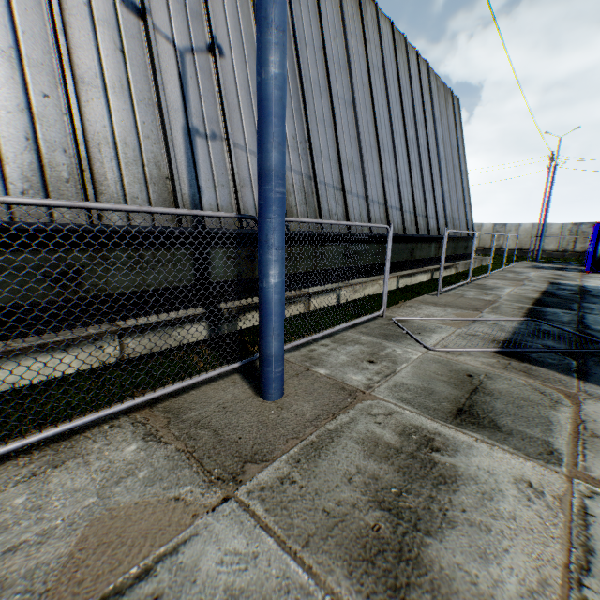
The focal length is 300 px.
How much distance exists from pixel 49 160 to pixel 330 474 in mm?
5622

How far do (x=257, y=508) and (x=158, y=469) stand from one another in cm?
94

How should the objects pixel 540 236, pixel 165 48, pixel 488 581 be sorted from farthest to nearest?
pixel 540 236
pixel 165 48
pixel 488 581

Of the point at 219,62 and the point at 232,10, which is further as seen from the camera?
the point at 232,10

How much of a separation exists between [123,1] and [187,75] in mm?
1367

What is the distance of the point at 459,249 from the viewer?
19516mm

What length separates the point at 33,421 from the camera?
10.9ft

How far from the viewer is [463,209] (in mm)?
20172

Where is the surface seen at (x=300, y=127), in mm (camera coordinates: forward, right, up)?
(8578, 13, 4946)

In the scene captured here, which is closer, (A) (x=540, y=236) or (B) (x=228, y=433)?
(B) (x=228, y=433)

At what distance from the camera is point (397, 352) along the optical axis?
5.16m

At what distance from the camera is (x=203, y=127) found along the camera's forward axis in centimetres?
632

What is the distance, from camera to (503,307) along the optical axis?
858 centimetres

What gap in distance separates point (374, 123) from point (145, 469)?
43.3 feet

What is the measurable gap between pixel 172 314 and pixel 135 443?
287 centimetres

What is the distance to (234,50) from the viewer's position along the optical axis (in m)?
7.05

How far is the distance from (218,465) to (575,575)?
2.47 metres

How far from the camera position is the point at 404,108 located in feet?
46.2

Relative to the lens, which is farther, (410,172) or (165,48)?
(410,172)

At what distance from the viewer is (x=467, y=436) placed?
9.86 feet

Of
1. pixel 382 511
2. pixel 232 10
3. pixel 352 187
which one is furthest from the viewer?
pixel 352 187

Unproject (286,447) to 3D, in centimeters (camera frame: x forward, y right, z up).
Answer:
(280, -13, -138)

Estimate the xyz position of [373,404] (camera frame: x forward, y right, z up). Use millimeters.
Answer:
(3541, 869, -1234)
